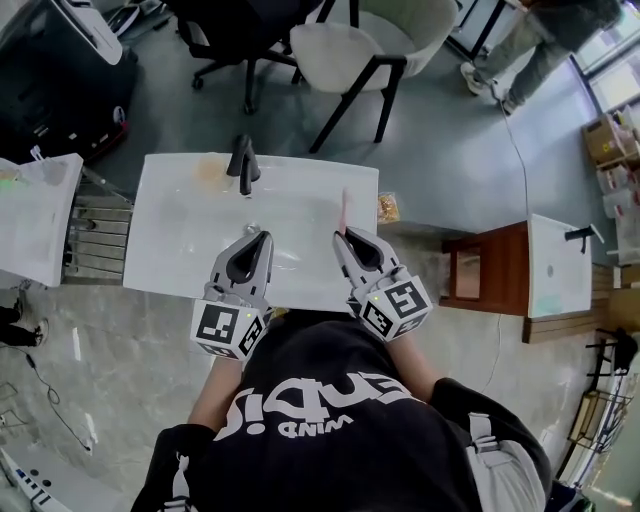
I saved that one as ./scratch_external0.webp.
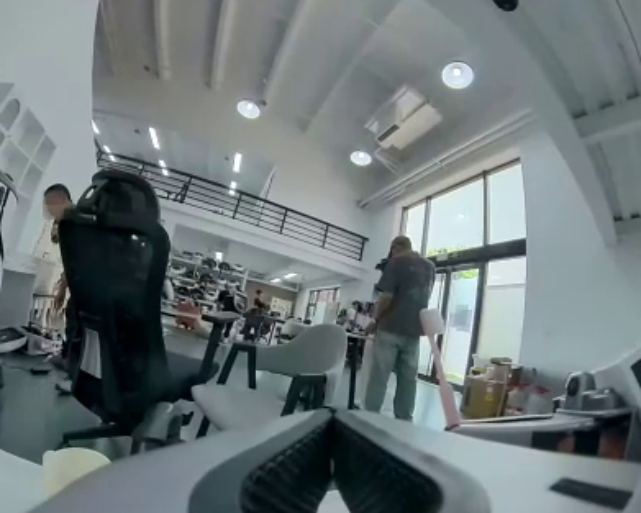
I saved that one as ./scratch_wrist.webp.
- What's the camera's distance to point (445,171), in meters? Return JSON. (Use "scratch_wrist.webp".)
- {"answer_m": 5.05}
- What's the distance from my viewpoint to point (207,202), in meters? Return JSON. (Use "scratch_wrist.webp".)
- {"answer_m": 5.64}
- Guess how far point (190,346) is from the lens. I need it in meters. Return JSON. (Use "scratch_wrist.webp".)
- {"answer_m": 3.42}
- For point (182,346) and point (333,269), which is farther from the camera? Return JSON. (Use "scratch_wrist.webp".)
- {"answer": "point (333,269)"}
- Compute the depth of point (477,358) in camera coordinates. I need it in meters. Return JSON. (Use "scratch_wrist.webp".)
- {"answer_m": 3.19}
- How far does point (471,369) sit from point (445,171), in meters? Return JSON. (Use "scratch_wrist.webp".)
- {"answer_m": 4.12}
